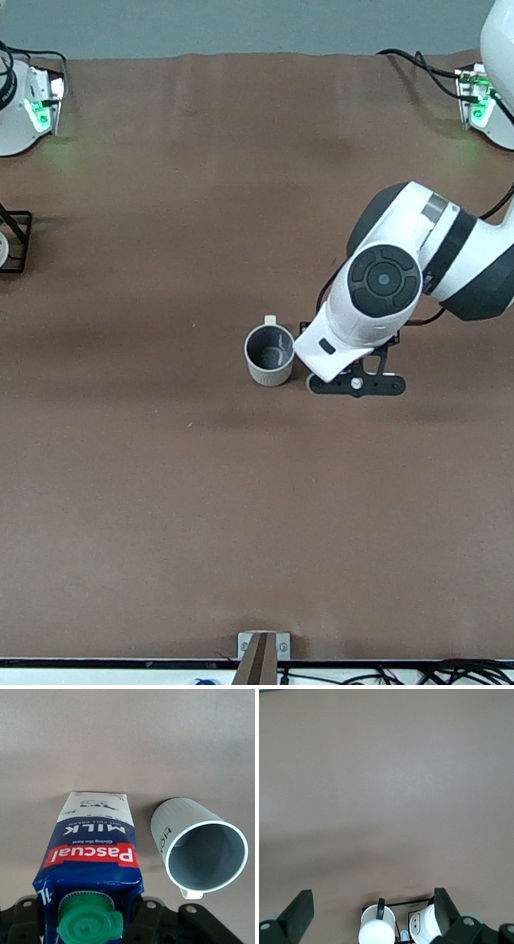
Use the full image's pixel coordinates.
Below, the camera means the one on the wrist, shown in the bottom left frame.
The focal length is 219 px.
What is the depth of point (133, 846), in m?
0.157
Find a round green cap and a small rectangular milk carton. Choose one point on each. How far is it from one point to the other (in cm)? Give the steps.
Round green cap: pixel (90, 924), depth ≈ 11.3 cm
Small rectangular milk carton: pixel (92, 866), depth ≈ 12.6 cm
Difference across the image ≈ 2.7 cm
Depth difference = 12.6 − 11.3 = 1.3 cm
Straight-line distance = √(difference across the image² + depth difference²) = √(2.7² + 1.3²) = 3.0 cm
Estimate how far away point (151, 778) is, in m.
0.287
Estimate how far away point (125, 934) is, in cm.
8.6
